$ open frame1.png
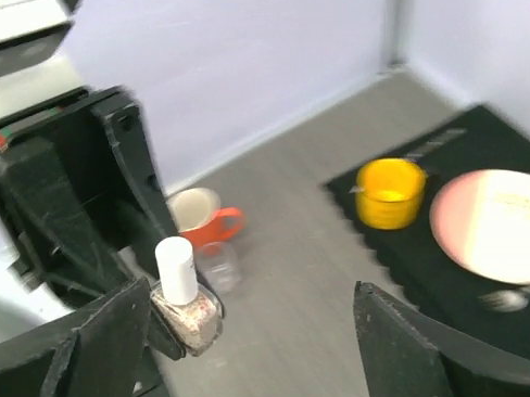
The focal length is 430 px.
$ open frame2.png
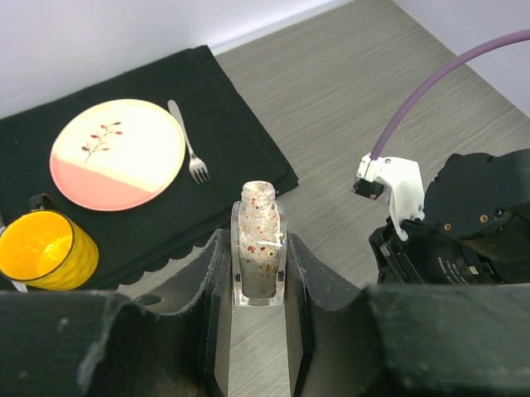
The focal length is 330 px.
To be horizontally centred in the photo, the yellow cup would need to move right.
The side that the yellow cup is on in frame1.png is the right.
